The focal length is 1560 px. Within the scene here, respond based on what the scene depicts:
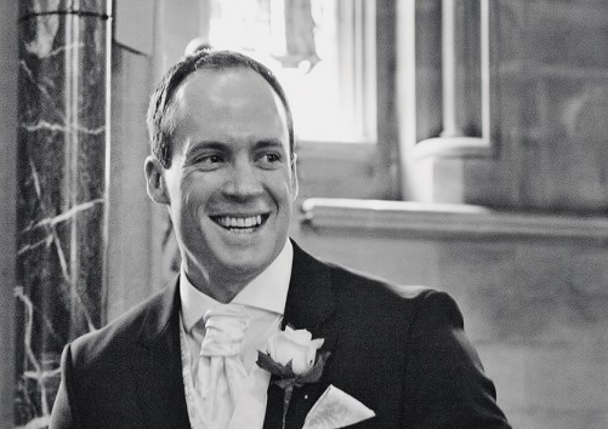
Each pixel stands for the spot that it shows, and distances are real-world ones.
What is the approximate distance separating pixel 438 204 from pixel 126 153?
290 cm

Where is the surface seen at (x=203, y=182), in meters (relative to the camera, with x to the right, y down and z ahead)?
(-0.14, -0.05, 2.21)

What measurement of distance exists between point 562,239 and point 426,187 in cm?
74

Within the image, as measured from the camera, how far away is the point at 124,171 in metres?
5.37

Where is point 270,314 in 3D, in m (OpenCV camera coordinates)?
(-0.05, 0.14, 2.24)

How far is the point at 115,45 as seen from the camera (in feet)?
17.5

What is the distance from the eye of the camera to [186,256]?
228cm

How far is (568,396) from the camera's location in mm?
7988

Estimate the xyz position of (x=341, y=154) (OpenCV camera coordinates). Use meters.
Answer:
(0.20, -0.31, 8.20)

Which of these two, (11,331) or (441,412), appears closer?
(441,412)

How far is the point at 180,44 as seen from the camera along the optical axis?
578cm

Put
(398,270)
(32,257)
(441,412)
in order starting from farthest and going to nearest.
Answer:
(398,270)
(32,257)
(441,412)

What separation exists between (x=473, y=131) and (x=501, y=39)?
19.3 inches

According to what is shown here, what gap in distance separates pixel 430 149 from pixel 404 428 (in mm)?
5974

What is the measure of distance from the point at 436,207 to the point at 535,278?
2.12 feet

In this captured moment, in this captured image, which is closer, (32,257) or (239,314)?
(239,314)

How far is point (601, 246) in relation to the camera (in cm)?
814

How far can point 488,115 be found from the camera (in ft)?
26.3

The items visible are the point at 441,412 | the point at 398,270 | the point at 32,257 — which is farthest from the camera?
the point at 398,270

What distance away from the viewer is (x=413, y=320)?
2199 millimetres

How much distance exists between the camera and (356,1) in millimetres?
8445

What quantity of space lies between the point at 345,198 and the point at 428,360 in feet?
19.9

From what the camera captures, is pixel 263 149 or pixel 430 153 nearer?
pixel 263 149
